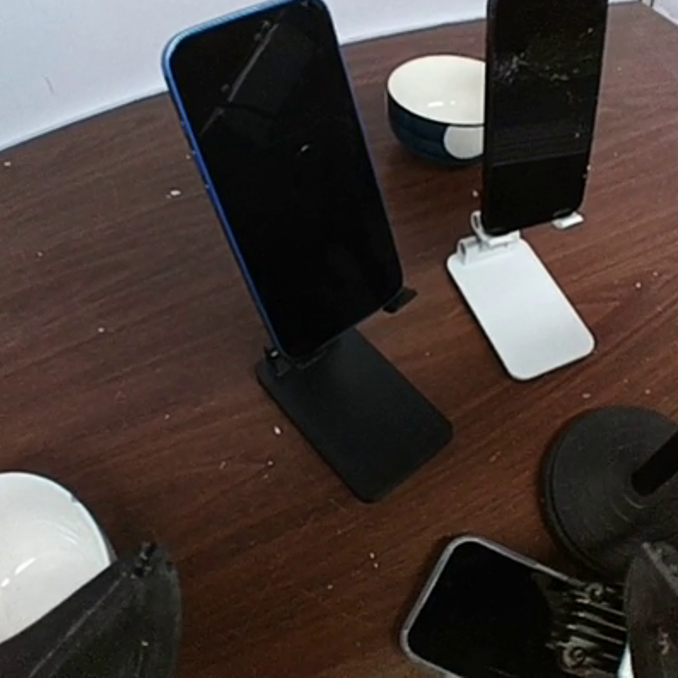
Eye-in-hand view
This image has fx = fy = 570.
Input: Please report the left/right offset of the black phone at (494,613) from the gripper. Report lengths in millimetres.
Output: right: 48 mm
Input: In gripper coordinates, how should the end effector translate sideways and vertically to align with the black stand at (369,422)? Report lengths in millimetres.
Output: left: 19 mm / down: 123 mm
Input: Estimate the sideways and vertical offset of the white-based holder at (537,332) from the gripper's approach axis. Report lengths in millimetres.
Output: right: 90 mm / down: 96 mm
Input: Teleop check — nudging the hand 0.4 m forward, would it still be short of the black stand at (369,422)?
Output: no
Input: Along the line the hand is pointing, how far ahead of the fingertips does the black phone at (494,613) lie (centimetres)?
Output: 10.6 cm
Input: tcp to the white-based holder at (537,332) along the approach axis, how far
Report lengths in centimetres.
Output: 26.7 cm
